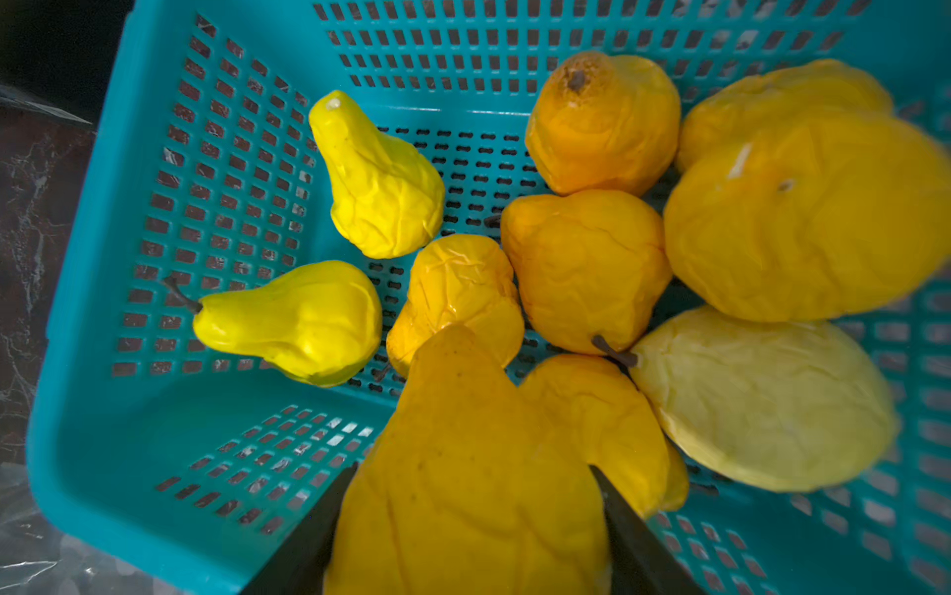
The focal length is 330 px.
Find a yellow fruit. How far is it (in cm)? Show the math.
Position in the image: (606, 114)
Opposite edges: (530, 117), (677, 134)
Apparent span = sqrt((677 - 530)**2 + (134 - 117)**2) = 148 px
Real span ~ 6.5 cm
Distance from the camera = focal length * real span / apparent span = 330 * 6.5 / 148 = 14.5 cm
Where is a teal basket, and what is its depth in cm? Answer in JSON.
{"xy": [186, 453], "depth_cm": 15.3}
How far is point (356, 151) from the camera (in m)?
0.156
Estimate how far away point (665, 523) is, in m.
0.155
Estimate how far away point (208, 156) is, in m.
0.173
